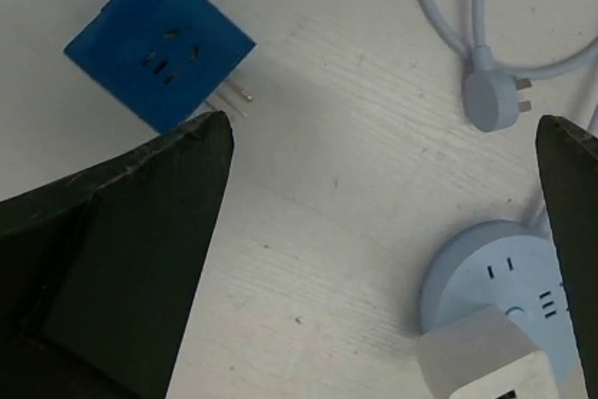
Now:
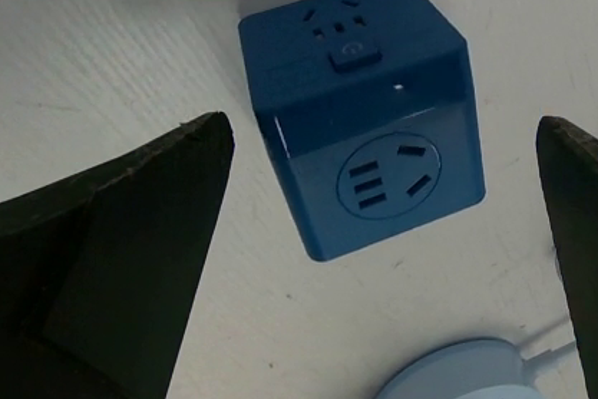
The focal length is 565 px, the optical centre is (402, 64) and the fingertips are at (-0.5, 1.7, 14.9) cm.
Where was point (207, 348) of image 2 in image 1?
[231, 320]
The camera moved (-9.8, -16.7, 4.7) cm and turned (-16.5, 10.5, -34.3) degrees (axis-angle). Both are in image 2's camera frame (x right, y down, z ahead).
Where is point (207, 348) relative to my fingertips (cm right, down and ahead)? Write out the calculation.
Same point in image 1: (231, 320)
Lens distortion: small
Corrected for the turn = (231, 320) rotated by (16.5, -10.5, 34.3) degrees = (54, -7)
Parallax in y = -7 - 348 = -355 px
Pixels from centre = -7 - 64 = -71 px
Depth = (focal length * move down - pixels from centre * move ahead) / parallax = (565 * (-16.7) - (-71) * 4.7) / (-355) = (-9435.5 - (-333.7)) / (-355) = -9101.8 / (-355) = 25.6 cm
Right of the camera: about -9.0 cm
Down from the camera: about 13.0 cm
Offset = (right, down, depth) - fingertips = (-9.0, 13.0, 25.6) - (-0.5, 1.7, 14.9) = (-8.5, 11.3, 10.7) cm
Would closing now pinch that exact spot? no
